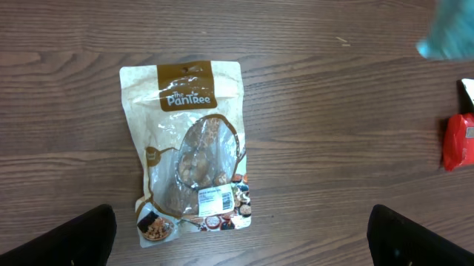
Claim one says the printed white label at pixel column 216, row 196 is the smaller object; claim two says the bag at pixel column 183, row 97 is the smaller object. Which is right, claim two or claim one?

claim one

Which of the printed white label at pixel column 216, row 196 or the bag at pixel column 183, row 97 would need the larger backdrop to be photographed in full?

the bag

